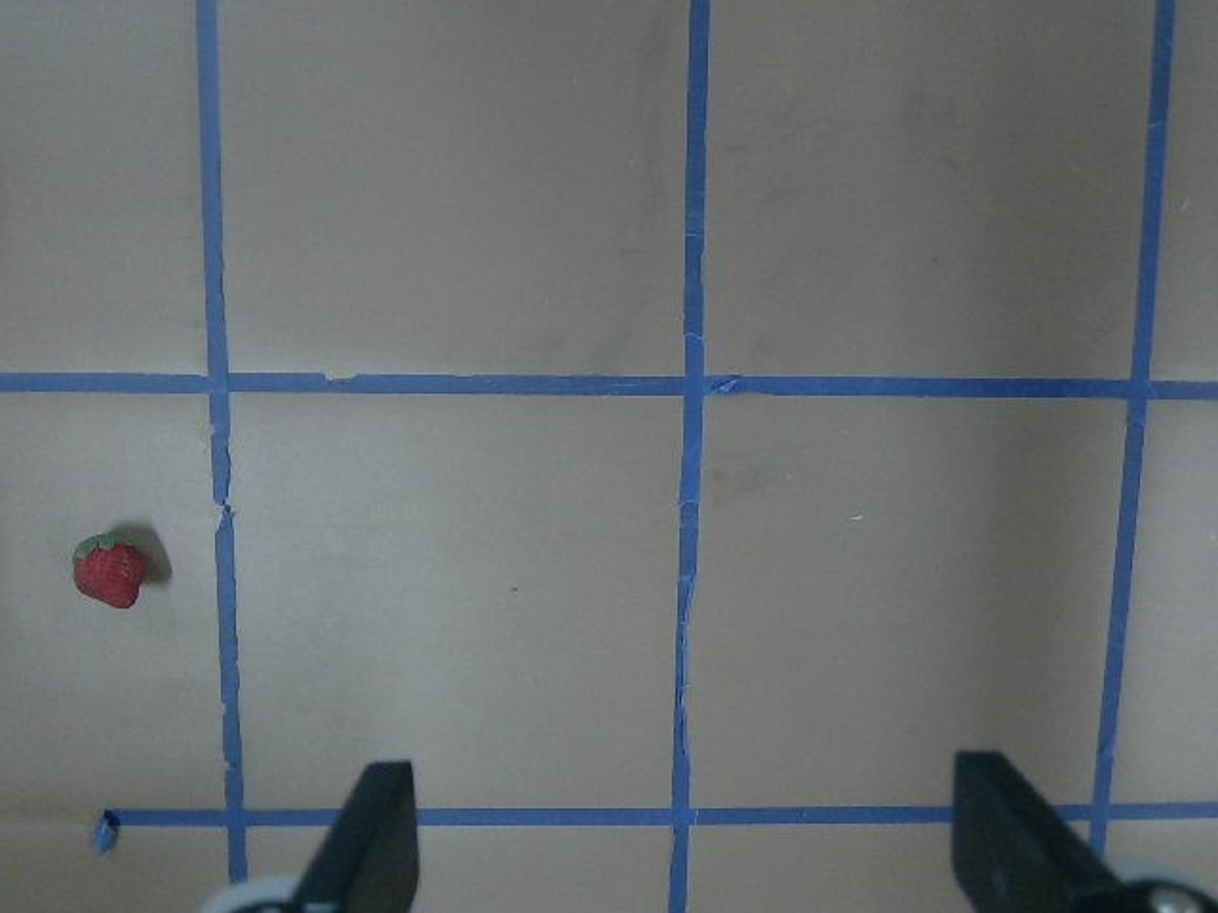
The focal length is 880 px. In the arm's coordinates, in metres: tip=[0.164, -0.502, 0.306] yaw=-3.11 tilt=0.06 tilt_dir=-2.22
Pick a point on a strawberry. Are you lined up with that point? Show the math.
Strawberry: at (107, 565)
Spot straight below the gripper: (621, 534)
Error right in the picture ≈ -0.252 m
Error up in the picture ≈ -0.006 m
Picture right, in the arm's axes = (cos(yaw), sin(yaw)) = (cos(-3.11), sin(-3.11)) = (-1.000, -0.032)
Picture up, in the arm's axes = (-sin(yaw), cos(yaw)) = (0.032, -1.000)
Move = error right * picture right + error up * picture up = -0.252 * (-1.000, -0.032) + (-0.006) * (0.032, -1.000) = (0.252, 0.014) m
Target = tip + move = (0.164, -0.502) + (0.252, 0.014) = (0.416, -0.488) m
Length of the move = sqrt(0.252^2 + 0.014^2) = 0.252 m
Lined up (within 0.02 m)? 0.252 >= 0.02, so no
